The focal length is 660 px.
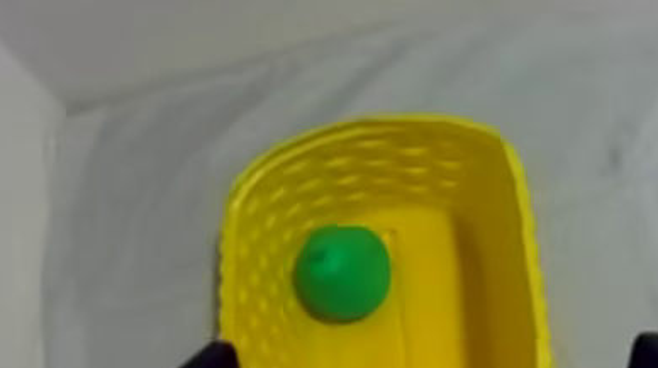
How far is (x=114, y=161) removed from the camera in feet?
2.076

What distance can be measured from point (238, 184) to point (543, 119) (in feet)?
0.870

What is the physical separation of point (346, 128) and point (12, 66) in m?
0.377

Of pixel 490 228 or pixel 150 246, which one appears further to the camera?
pixel 150 246

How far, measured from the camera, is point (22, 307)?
552mm

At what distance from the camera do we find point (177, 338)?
525mm

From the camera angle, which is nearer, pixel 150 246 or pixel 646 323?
pixel 646 323

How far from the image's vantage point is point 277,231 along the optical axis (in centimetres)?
48.1

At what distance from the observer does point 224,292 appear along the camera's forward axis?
0.413 m

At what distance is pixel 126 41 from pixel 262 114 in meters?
0.157

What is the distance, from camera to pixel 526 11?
1.948 feet

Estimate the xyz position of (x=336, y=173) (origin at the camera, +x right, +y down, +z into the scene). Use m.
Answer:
(0.006, -0.007, 0.483)

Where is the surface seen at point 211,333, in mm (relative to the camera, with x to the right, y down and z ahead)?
(-97, 119, 519)

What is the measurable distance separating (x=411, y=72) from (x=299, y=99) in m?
0.106

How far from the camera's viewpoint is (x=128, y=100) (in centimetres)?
66.7

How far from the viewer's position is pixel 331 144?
1.488ft

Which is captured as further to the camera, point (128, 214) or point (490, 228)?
point (128, 214)

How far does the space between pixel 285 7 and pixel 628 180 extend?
341 mm

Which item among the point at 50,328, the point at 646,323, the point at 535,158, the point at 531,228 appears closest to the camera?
the point at 531,228

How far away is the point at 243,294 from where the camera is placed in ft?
1.411

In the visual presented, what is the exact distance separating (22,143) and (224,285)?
0.321 metres

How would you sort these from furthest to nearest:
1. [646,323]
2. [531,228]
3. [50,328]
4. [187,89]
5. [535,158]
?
[187,89] → [50,328] → [535,158] → [646,323] → [531,228]

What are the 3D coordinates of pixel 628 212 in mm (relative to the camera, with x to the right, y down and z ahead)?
(233, 21, 475)
